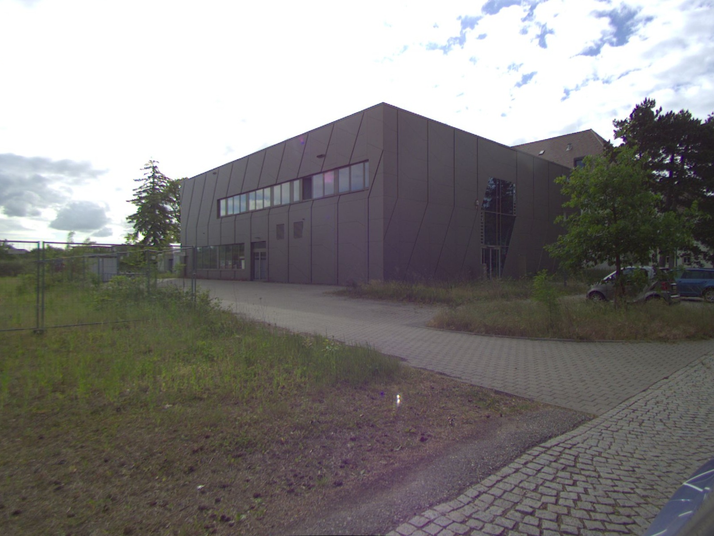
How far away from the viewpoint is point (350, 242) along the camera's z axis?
26.4m

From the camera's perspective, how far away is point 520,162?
114ft

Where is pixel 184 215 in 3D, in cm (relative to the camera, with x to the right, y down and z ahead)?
(-1784, -514, 4499)

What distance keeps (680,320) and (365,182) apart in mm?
20997

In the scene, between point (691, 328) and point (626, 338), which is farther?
point (691, 328)

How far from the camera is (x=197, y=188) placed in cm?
4261

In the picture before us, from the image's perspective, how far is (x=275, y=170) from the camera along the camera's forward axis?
32399 mm

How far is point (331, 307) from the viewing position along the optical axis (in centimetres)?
1473

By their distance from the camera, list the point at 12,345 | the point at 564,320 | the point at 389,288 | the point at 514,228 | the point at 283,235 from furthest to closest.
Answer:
the point at 514,228, the point at 283,235, the point at 389,288, the point at 564,320, the point at 12,345

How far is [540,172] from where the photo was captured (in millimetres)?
36884

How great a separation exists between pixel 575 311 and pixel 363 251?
52.0 ft

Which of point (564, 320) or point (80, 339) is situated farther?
point (564, 320)

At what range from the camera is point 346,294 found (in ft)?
63.2

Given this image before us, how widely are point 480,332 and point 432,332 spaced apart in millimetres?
1052

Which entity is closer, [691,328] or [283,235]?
[691,328]

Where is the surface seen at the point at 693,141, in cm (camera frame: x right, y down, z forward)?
(3234, -1170, 4381)

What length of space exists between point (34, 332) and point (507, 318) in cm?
1016

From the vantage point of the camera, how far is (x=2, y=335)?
833cm

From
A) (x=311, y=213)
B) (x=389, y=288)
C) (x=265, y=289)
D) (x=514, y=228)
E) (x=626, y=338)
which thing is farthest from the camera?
(x=514, y=228)

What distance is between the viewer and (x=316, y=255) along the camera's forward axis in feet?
94.6

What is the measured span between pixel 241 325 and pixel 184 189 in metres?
40.8

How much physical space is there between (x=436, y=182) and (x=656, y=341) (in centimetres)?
1955

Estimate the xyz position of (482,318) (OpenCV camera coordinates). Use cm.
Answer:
(285, 111, 1026)
